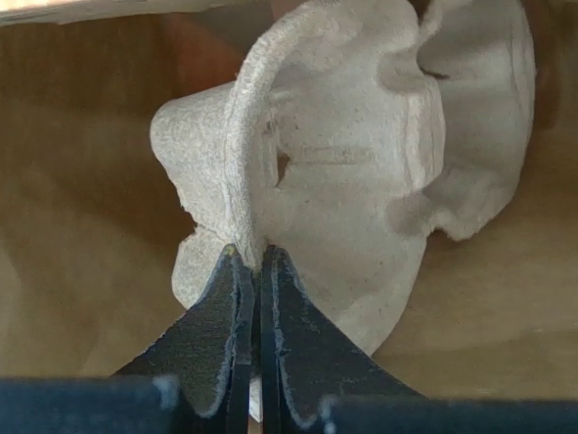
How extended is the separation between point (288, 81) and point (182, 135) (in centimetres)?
3.3

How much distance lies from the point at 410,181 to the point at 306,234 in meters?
0.035

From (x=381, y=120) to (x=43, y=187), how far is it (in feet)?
0.349

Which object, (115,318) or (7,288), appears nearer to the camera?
(7,288)

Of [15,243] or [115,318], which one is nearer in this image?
[15,243]

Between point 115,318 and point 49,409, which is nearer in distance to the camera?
point 49,409

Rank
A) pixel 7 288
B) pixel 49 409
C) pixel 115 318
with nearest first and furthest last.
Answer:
pixel 49 409 → pixel 7 288 → pixel 115 318

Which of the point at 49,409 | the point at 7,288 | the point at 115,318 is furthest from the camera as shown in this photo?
the point at 115,318

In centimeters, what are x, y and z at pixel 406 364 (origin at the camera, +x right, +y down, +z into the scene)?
(3.6, 4.5, 20.1)

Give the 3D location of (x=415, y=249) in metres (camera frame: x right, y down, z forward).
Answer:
(0.038, 0.009, 0.193)

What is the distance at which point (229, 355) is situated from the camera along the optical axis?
0.084 metres

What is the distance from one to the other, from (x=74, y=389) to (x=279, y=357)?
0.053 meters

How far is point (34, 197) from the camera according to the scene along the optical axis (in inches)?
7.54

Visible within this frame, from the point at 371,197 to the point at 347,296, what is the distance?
0.029 metres

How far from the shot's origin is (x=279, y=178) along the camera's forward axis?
17.6 cm

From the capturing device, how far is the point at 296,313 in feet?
0.331

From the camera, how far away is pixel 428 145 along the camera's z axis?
0.186 m

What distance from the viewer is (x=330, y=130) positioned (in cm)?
17.7

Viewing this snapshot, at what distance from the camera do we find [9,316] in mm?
169

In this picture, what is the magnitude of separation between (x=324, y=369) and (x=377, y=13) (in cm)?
10.9

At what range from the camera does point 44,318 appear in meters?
0.179

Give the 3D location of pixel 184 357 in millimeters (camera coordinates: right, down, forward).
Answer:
(-14, 18, 83)

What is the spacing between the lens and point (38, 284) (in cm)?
18.2
